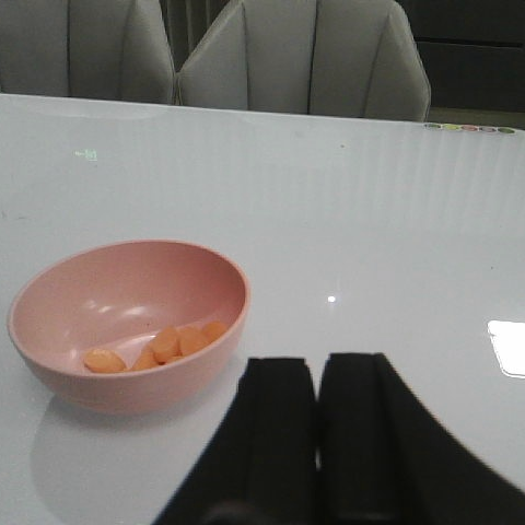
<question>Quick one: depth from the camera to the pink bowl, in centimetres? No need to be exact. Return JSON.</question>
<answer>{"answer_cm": 37}</answer>
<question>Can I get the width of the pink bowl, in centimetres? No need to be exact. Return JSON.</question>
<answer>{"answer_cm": 12}</answer>
